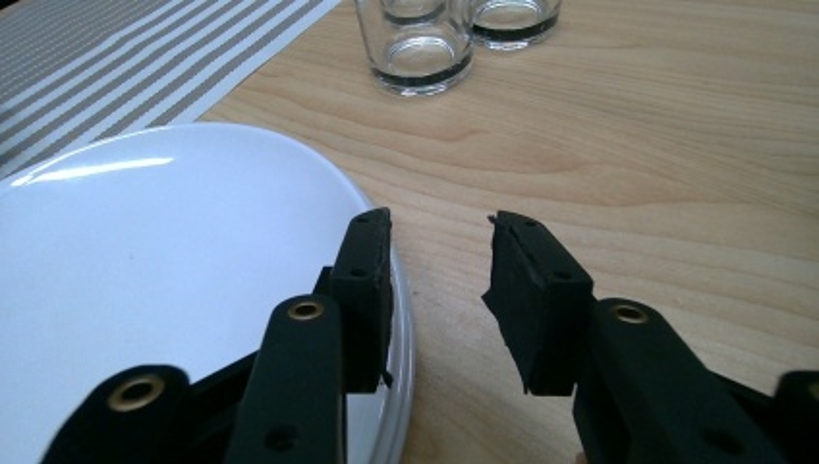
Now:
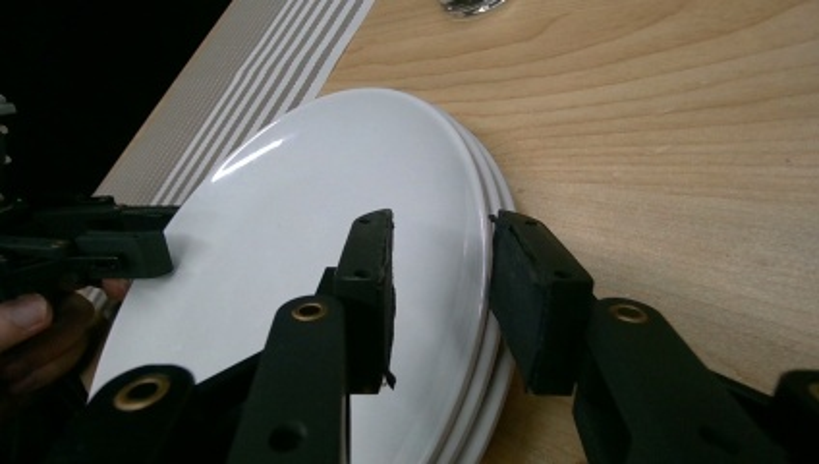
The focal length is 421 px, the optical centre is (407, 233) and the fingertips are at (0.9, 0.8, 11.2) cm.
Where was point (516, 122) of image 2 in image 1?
[422, 220]
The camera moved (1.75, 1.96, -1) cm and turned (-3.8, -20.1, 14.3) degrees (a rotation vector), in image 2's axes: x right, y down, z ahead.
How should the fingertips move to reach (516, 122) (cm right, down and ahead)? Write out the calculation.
Match in image 1: (422, 220)
Lens distortion: small
Corrected for the turn = (422, 220) rotated by (3.8, 20.1, -14.3) degrees = (569, 167)
Disparity in x = 569 - 516 = 53 px
Pixels from centre = 569 - 407 = 162 px
Depth = (focal length * move right - pixels from centre * move ahead) / disparity = (421 * 1.75 - 162 * (-1)) / 53 = (736.75 - (-162)) / 53 = 898.75 / 53 = 17.0 cm
Right of the camera = (x - centre x) * depth / focal length = (516 - 407) * 17.0 / 421 = 4.4 cm
Down from the camera = (y - centre y) * depth / focal length = (122 - 233) * 17.0 / 421 = -4.5 cm
From the fingertips = (right, down, depth) - fingertips = (4.4, -4.5, 17.0) - (0.9, 0.8, 11.2) = (3.5, -5.3, 5.8) cm
Would the fingertips close on that exact spot? no
